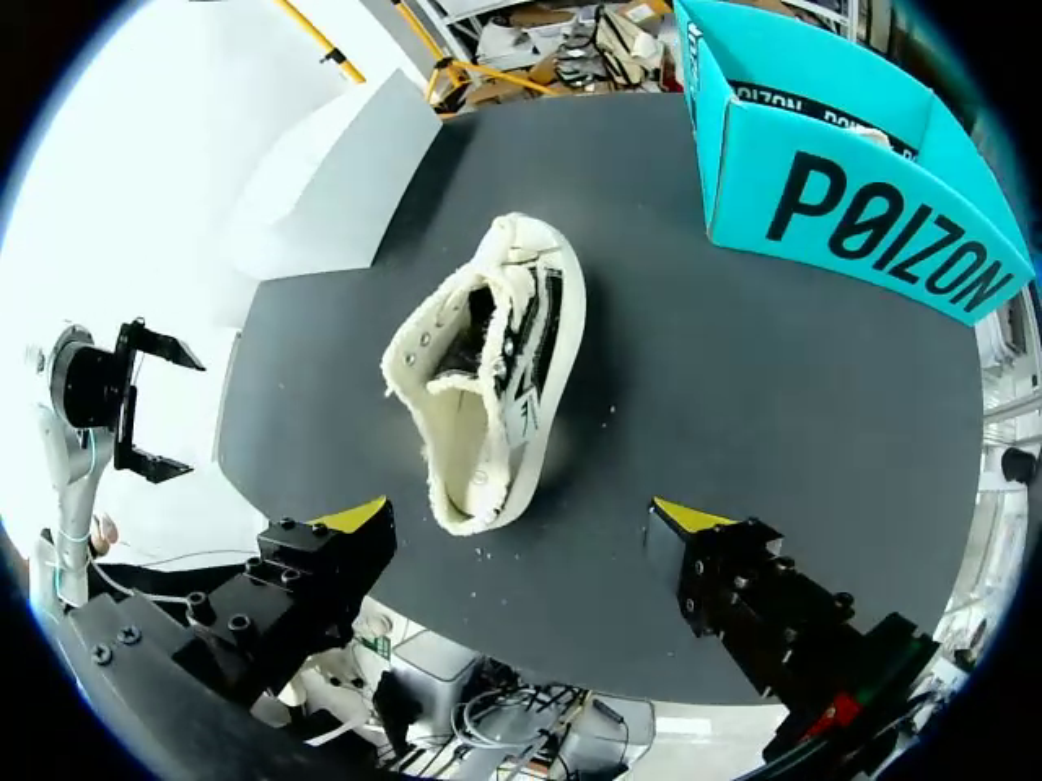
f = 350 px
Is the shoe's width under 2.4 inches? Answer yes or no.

No.

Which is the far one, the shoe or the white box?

The white box.

